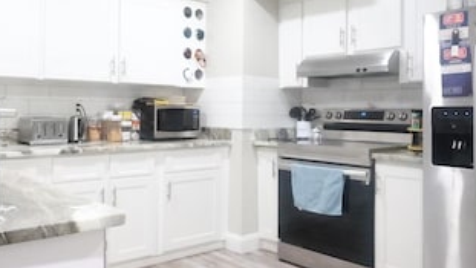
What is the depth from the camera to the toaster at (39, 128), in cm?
322.0
